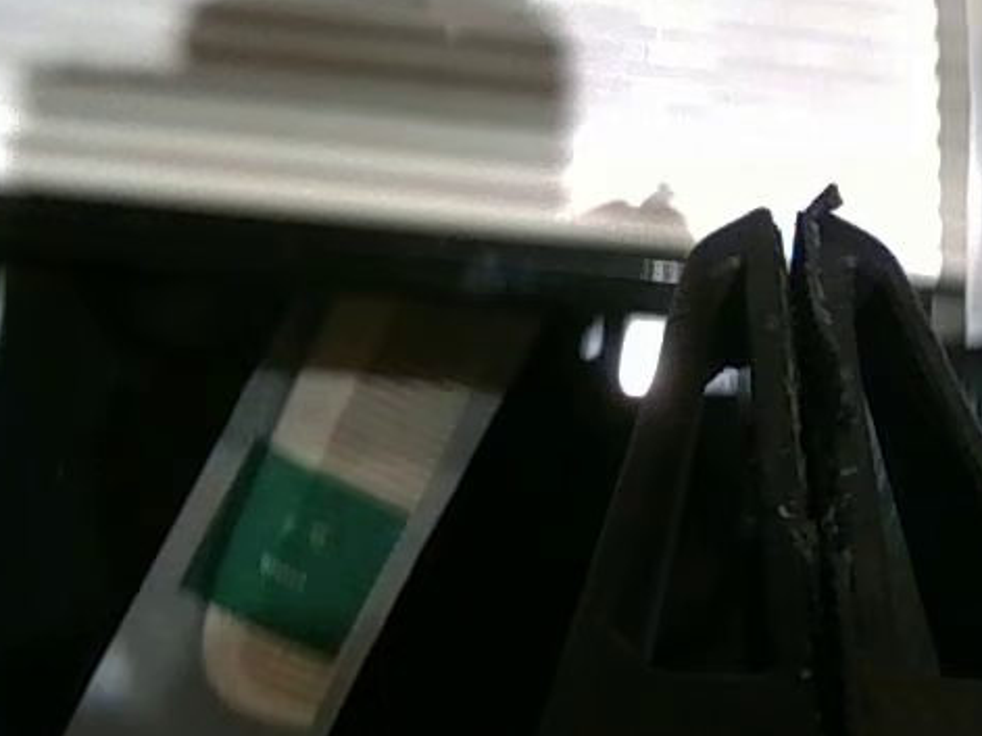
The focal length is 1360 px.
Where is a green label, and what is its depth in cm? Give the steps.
Pixel: (299, 545)
Endpoints: (224, 514), (370, 591)
Span in pixels = √((370 − 224)² + (591 − 514)²) = 165 px
Physical span ≈ 2.7 cm
Depth = focal length × physical span / span in pixels = 1360 × 2.7 / 165 = 22.3 cm
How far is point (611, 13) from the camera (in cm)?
18.6
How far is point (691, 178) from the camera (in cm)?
18.7
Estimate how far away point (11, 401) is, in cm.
22.3
